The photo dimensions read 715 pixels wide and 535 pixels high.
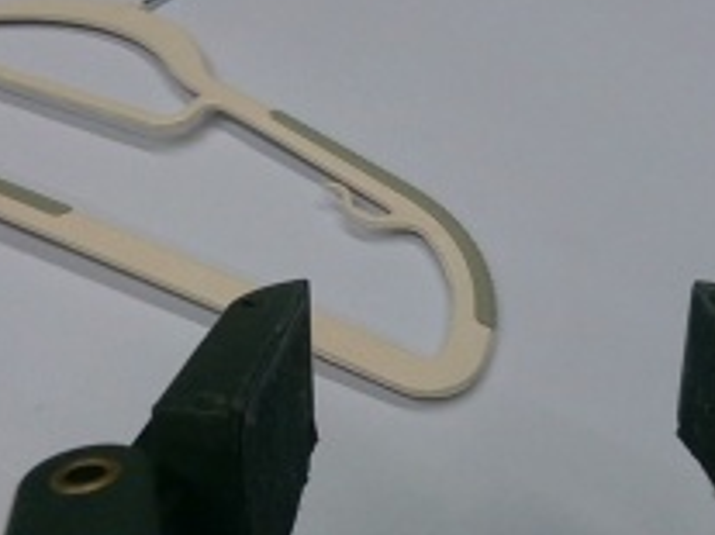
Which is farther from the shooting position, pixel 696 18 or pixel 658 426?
pixel 696 18

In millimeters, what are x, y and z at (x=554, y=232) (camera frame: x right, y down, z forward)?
(65, -11, 243)

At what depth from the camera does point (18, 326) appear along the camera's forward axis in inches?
8.85

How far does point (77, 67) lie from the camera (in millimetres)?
330

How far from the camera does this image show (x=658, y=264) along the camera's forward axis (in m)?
0.23

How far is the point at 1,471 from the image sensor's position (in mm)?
191

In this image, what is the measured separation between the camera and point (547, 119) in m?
0.29

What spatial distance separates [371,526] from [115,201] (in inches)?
5.86

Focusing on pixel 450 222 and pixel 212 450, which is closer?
pixel 212 450

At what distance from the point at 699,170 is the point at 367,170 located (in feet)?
0.39

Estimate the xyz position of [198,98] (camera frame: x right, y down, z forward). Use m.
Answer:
(-0.061, -0.066, 0.304)

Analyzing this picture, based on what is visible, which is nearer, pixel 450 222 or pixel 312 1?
pixel 450 222

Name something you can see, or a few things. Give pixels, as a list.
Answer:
- hanger (229, 101)

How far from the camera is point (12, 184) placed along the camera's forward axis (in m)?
0.27

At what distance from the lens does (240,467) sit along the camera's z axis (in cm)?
7.2

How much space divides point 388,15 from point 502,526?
0.26m

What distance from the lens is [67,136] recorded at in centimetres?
29.4

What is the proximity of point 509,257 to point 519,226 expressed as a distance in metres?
0.01
